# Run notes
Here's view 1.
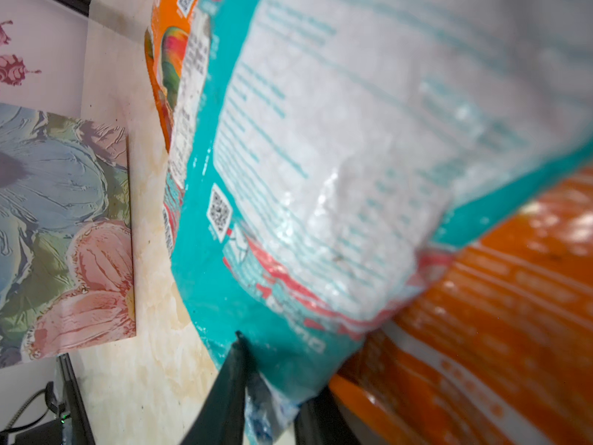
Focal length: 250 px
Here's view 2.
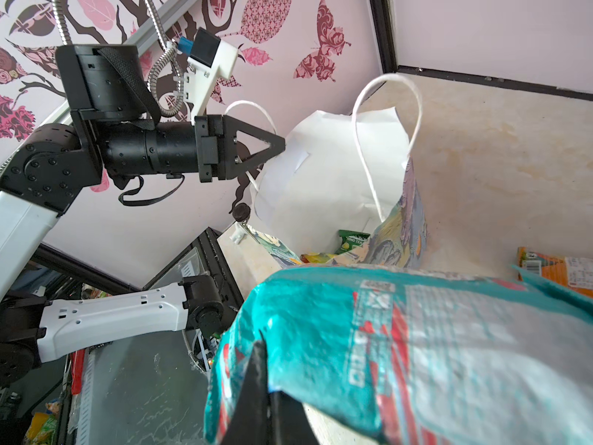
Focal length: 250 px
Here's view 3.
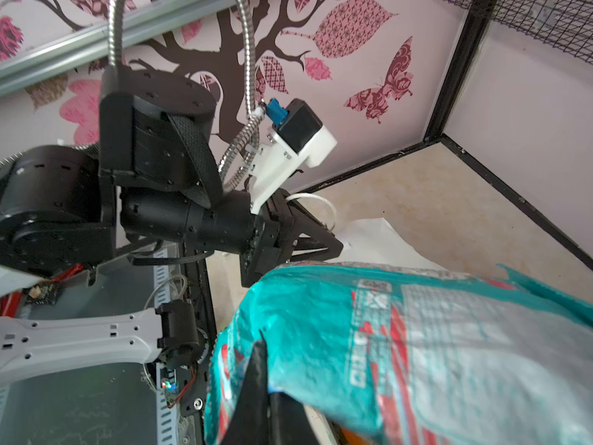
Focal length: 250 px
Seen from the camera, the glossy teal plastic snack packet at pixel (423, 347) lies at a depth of seven centimetres.
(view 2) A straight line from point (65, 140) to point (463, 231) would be fifty-seven centimetres long.
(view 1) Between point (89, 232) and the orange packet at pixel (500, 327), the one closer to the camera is the orange packet at pixel (500, 327).
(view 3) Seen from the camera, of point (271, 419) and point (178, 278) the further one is point (178, 278).
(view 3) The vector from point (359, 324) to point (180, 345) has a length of thirty-nine centimetres.
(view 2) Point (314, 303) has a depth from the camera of nine centimetres.
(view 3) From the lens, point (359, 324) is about eight centimetres away.
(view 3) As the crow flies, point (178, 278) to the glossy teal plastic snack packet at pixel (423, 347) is sixty centimetres.
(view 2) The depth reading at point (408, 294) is nine centimetres.
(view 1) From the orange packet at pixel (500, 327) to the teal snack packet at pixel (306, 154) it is five centimetres.
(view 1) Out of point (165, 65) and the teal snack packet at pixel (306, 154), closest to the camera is the teal snack packet at pixel (306, 154).
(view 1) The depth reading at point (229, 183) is eight centimetres.
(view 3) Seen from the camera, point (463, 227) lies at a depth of fifty-nine centimetres.
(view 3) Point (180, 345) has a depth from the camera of thirty-eight centimetres.
